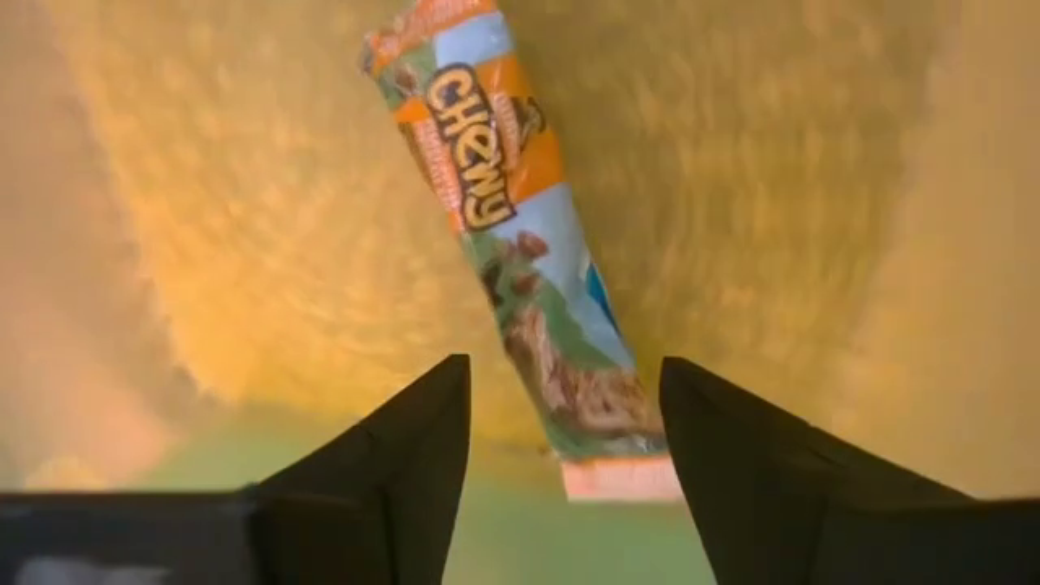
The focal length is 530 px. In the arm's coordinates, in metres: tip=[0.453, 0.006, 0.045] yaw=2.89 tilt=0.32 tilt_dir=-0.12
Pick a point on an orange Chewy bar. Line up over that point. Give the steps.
Orange Chewy bar: pixel (520, 259)
Going straight down, the gripper lands at: (591, 333)
Gap right in the picture ≈ -0.016 m
Gap up in the picture ≈ 0.020 m
Picture right, in the arm's axes = (cos(yaw), sin(yaw)) = (cos(2.89), sin(2.89)) = (-0.969, 0.249)
Picture up, in the arm's axes = (-sin(yaw), cos(yaw)) = (-0.249, -0.969)
Move = gap right × picture right + gap up × picture up = -0.016 × (-0.969, 0.249) + 0.020 × (-0.249, -0.969) = (0.011, -0.023) m
New position = tip + move = (0.453, 0.006) + (0.011, -0.023) = (0.464, -0.017) m
Distance to move = √(0.011² + (-0.023)²) = 0.025 m
Already lined up (within 0.02 m)? 0.025 ≥ 0.02, so no
